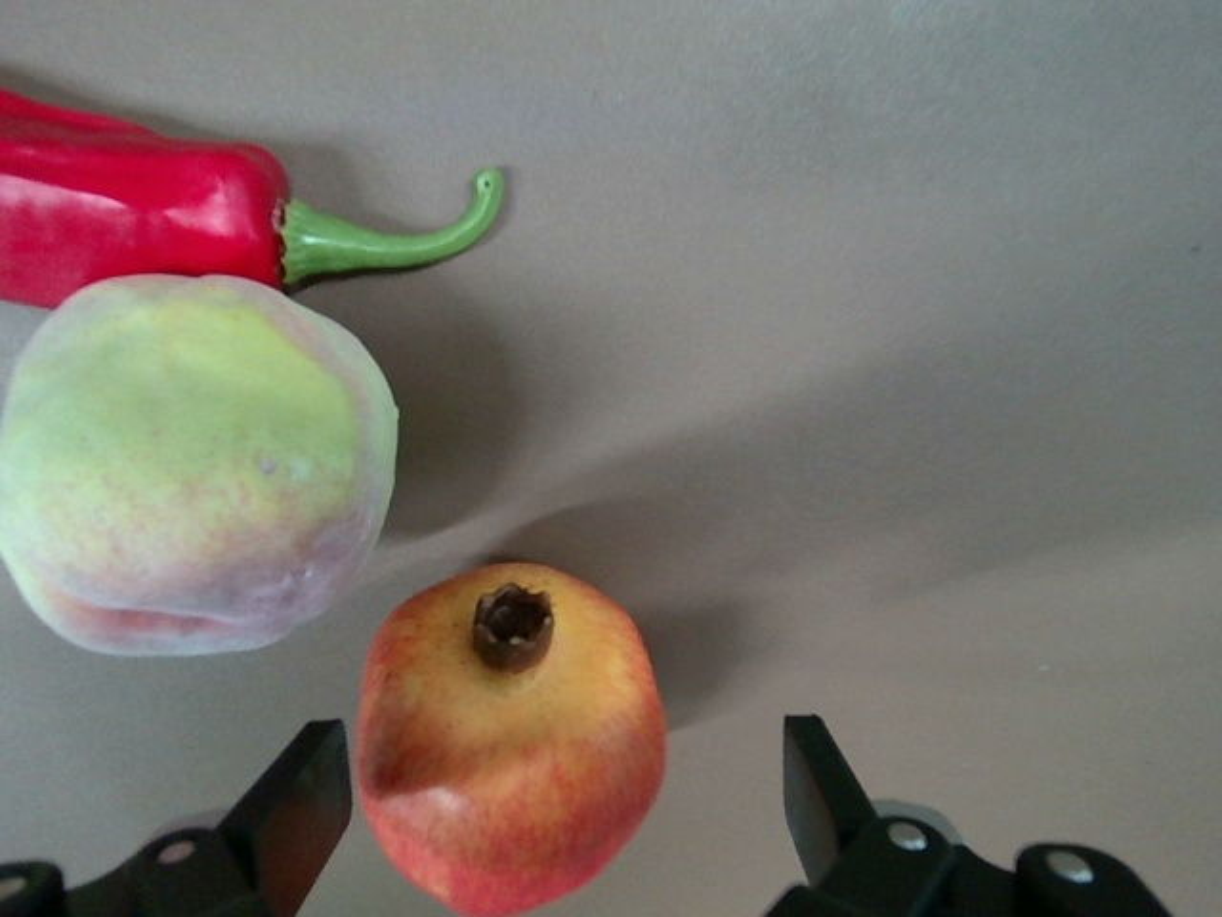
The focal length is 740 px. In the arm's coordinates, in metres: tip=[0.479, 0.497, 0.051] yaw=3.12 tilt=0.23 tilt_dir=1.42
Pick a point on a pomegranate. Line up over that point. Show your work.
Pomegranate: at (512, 746)
Spot straight below the gripper: (566, 730)
Error right in the image ≈ -0.008 m
Error up in the image ≈ 0.014 m (measured parallel to the ground, though from here the point appears below the landing spot)
Image right, in the arm's axes = (cos(yaw), sin(yaw)) = (cos(3.12), sin(3.12)) = (-1.000, 0.022)
Image up, in the arm's axes = (-sin(yaw), cos(yaw)) = (-0.022, -1.000)
Move = error right × image right + error up × image up = -0.008 × (-1.000, 0.022) + 0.014 × (-0.022, -1.000) = (0.008, -0.014) m
Target = tip + move = (0.479, 0.497) + (0.008, -0.014) = (0.487, 0.483) m
Distance to move = √(0.008² + (-0.014)²) = 0.016 m
Lined up before the move (within 0.02 m)? 0.016 < 0.02, so yes
